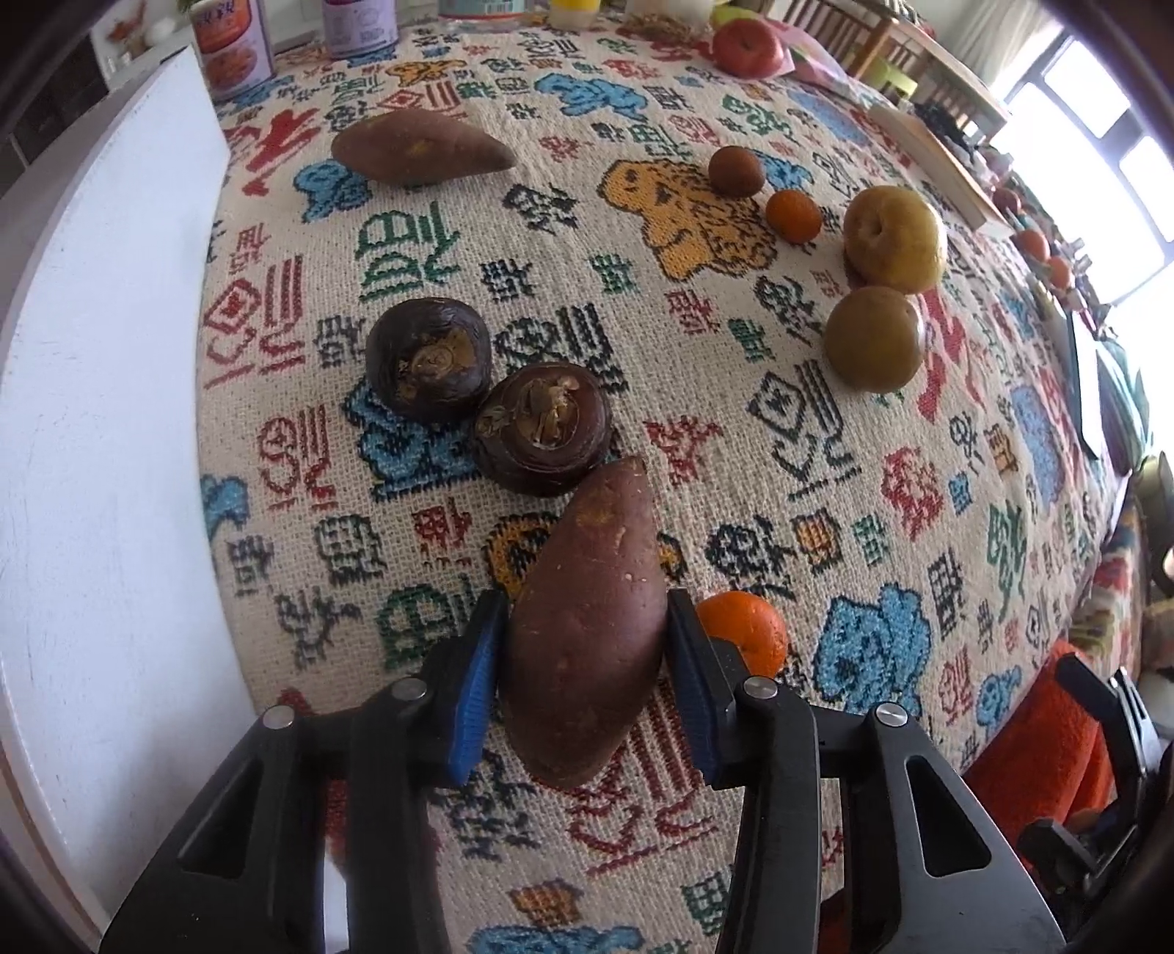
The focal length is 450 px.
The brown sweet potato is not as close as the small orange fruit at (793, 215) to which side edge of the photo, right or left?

right

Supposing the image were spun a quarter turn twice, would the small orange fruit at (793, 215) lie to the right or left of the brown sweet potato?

left

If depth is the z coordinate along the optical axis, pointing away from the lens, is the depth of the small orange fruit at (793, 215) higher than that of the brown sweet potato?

yes

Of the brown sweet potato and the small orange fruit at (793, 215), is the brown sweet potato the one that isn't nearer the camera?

no

